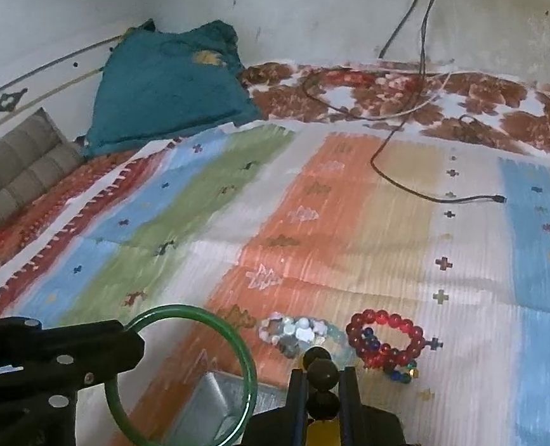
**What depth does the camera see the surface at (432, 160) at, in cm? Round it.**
About 61 cm.

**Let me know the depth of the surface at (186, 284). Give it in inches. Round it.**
17 in or so.

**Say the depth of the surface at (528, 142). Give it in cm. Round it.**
Around 65 cm.

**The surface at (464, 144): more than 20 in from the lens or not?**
Yes.

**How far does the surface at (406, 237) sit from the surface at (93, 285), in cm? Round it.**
That's roughly 39 cm.

